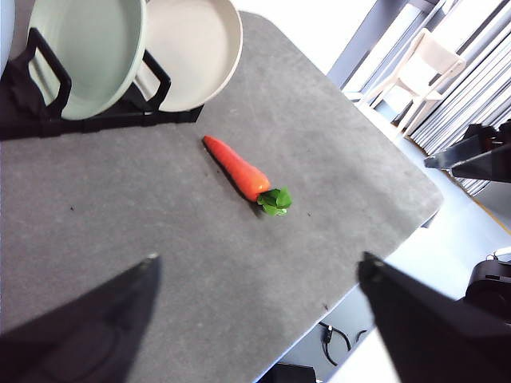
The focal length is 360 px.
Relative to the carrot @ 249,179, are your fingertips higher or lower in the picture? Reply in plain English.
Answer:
The fingertips are lower in the picture.
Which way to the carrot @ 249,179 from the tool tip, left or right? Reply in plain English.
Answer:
Aligning the TCP with the carrot @ 249,179 requires a shift to the left.
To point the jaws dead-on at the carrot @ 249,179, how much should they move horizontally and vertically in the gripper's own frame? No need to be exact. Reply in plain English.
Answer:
The alignment correction needed for the carrot @ 249,179 in gripper coordinates is 0.02 meters left and 0.09 meters down.
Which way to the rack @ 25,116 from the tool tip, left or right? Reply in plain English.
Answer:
Aligning the TCP with the rack @ 25,116 requires a shift to the left.
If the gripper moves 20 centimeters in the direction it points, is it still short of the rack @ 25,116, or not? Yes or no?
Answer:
Yes
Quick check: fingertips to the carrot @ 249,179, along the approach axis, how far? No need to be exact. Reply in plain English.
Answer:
In the gripper's forward direction, the gap from the tips to the carrot @ 249,179 measures 0.38 meters.
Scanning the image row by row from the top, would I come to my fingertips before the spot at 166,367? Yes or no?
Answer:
Yes.
